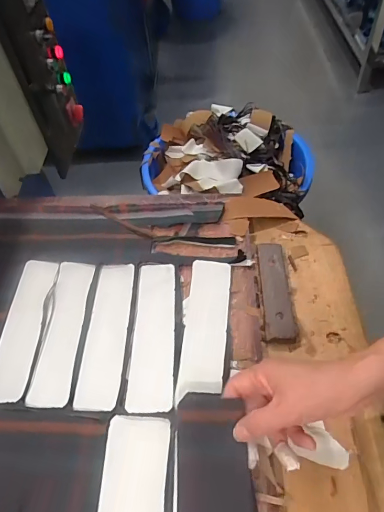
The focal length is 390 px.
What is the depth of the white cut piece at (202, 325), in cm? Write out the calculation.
Endpoints: (214, 261), (198, 392)
True size ≈ 17.3 cm
Apparent size = √((214 - 198)² + (392 - 261)²) = 132 px
Depth = focal length × true size / apparent size = 390 × 17.3 / 132 = 51.1 cm
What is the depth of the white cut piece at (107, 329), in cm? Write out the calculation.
Endpoints: (122, 264), (93, 411)
True size ≈ 19.8 cm
Apparent size = √((122 - 93)² + (411 - 264)²) = 150 px
Depth = focal length × true size / apparent size = 390 × 19.8 / 150 = 51.5 cm
